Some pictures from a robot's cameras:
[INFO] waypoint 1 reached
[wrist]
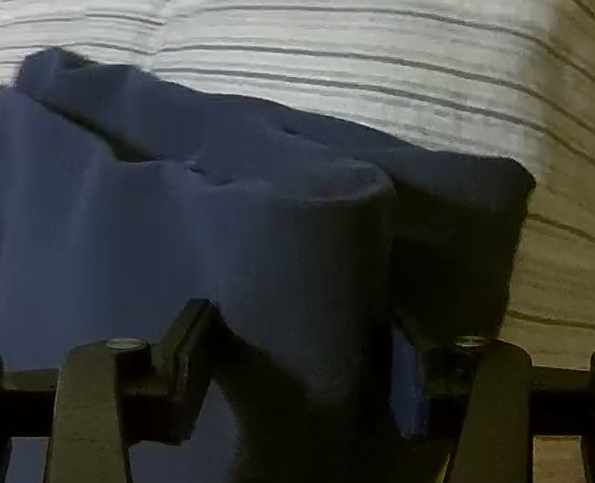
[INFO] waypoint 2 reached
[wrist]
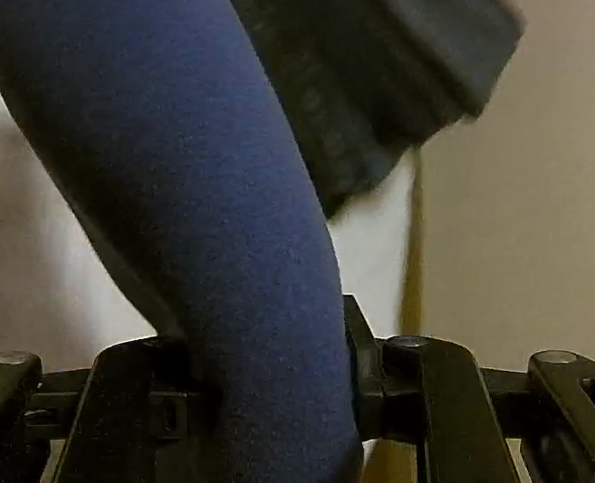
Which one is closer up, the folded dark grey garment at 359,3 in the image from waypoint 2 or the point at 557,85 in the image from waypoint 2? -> The folded dark grey garment at 359,3 in the image from waypoint 2
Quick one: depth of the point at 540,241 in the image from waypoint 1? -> Approximately 21.0 cm
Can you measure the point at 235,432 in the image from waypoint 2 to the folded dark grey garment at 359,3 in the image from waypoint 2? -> Approximately 53.3 cm
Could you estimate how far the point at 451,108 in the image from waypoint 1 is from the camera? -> Approximately 20.9 cm
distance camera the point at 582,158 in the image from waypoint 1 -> Approximately 21.7 cm
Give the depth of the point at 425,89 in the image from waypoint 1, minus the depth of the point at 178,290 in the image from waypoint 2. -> 11.1 cm
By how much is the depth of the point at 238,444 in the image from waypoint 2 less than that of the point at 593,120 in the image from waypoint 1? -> 11.9 cm
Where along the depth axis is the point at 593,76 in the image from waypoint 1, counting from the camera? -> Approximately 21.6 cm
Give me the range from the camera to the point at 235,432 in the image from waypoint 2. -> Approximately 10.0 cm
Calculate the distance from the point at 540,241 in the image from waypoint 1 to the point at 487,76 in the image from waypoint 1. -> Approximately 5.6 cm
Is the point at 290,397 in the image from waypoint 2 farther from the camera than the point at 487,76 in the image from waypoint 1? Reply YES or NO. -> NO
